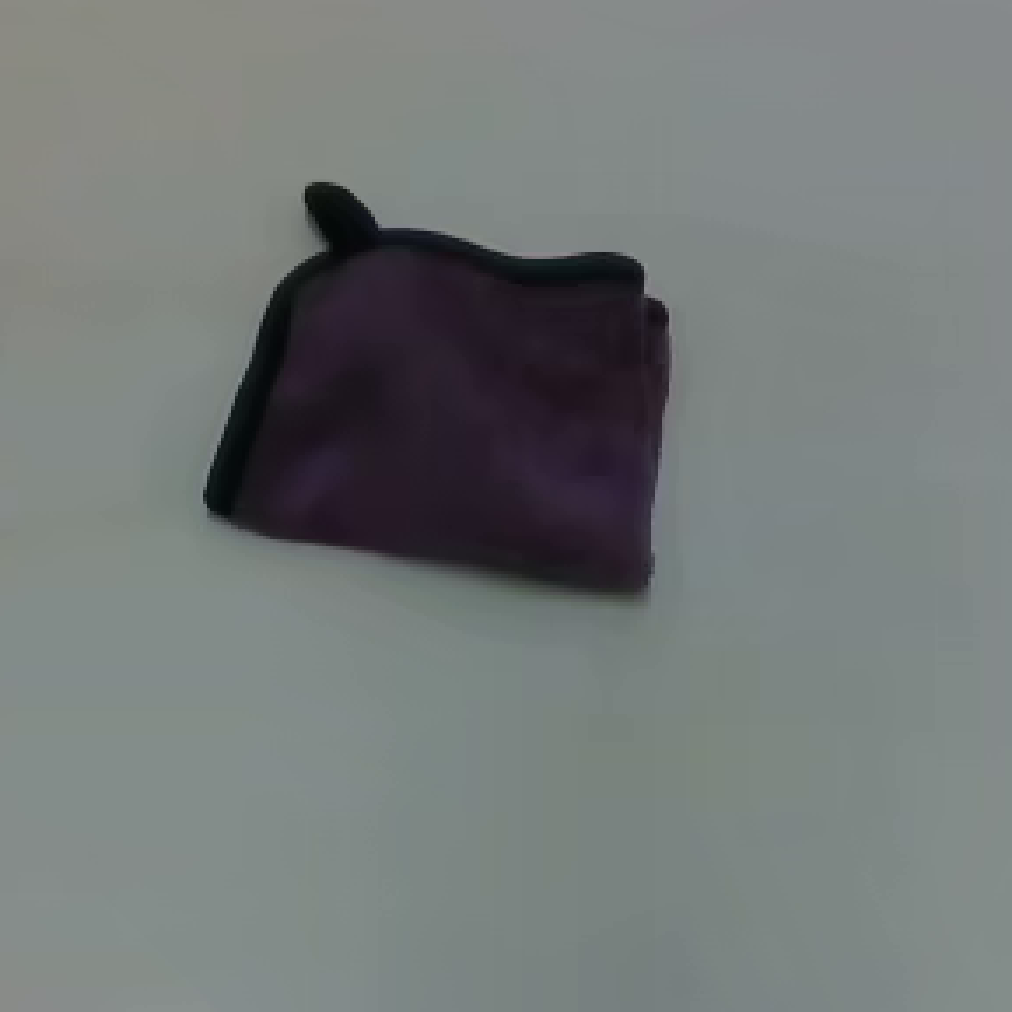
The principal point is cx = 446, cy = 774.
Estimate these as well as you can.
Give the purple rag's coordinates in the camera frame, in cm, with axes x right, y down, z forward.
[0.2, -10.3, 59.3]
